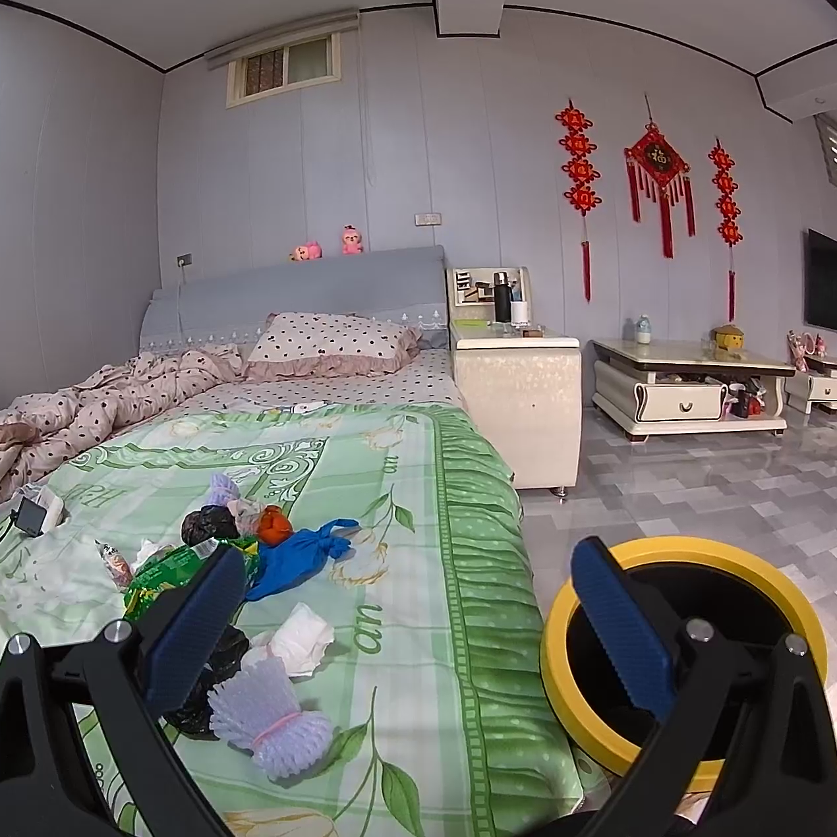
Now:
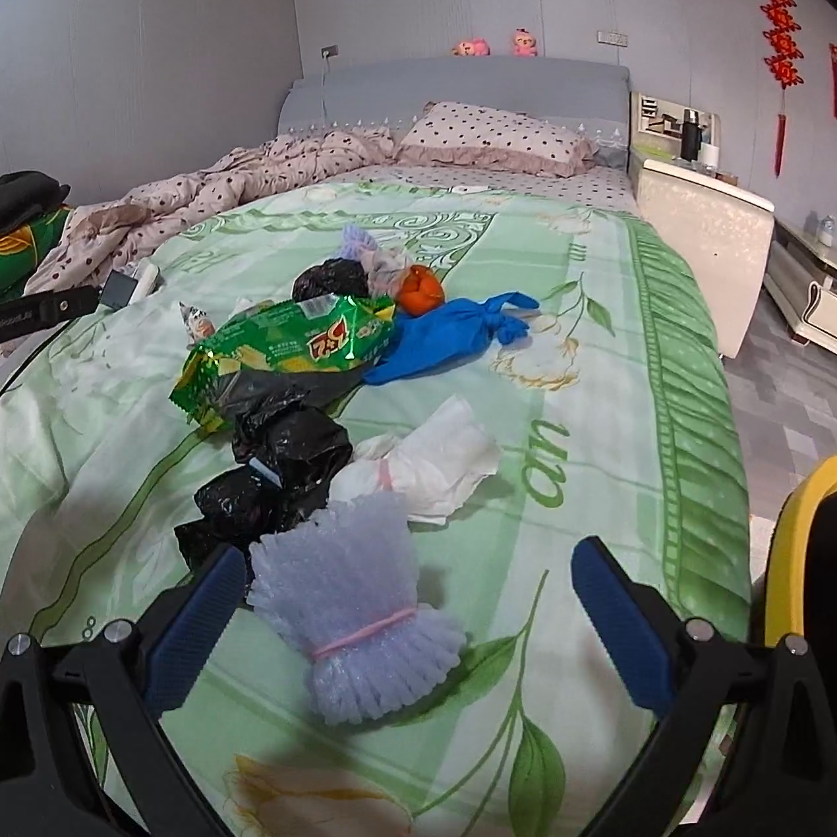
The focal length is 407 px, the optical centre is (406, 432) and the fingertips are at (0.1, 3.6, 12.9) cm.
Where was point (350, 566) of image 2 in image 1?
[262, 693]
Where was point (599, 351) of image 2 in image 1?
[402, 548]
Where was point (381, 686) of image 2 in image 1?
[293, 752]
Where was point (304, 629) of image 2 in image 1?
[245, 729]
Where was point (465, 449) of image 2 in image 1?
[311, 632]
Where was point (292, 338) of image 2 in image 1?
[193, 575]
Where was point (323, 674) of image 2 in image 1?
[261, 749]
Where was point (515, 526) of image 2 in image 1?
[353, 668]
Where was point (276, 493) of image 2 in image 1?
[209, 673]
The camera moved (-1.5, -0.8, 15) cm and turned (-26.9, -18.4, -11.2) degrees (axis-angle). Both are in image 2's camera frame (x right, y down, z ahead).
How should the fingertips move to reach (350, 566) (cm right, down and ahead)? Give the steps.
Match in image 1: (262, 693)
Lens distortion: too large to triangulate
Estimated depth ≈ 12.8 cm
Right of the camera ≈ -1.8 cm
Down from the camera ≈ 4.4 cm
Offset = (right, down, depth) − fingertips = (-1.8, 4.4, 12.8) − (0.1, 3.6, 12.9) = (-1.9, 0.8, -0.1) cm
Between the fingers? yes
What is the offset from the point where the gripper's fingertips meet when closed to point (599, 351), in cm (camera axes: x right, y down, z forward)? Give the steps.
Match in image 1: (402, 548)
Lens distortion: too large to triangulate
Estimated depth ≈ 28.7 cm
Right of the camera ≈ 15.1 cm
Down from the camera ≈ -6.3 cm
Offset = (right, down, depth) − fingertips = (15.1, -6.3, 28.7) − (0.1, 3.6, 12.9) = (15.0, -9.9, 15.8) cm
Between the fingers? no
